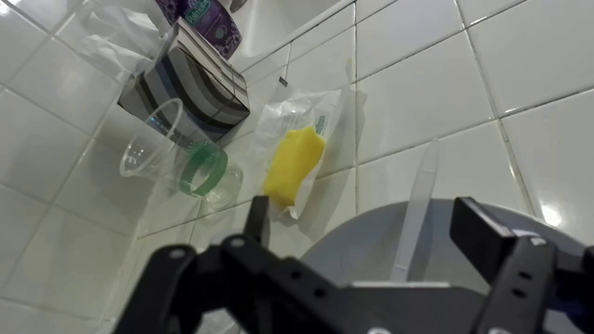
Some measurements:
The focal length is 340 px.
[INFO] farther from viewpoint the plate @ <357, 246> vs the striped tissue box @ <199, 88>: striped tissue box
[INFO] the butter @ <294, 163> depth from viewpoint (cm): 29.2
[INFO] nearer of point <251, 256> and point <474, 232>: point <251, 256>
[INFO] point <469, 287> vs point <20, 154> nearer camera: point <469, 287>
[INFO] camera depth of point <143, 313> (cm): 8.3
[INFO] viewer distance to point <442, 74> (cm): 29.8
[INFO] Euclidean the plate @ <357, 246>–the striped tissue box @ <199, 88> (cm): 30.4
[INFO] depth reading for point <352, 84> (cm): 37.1
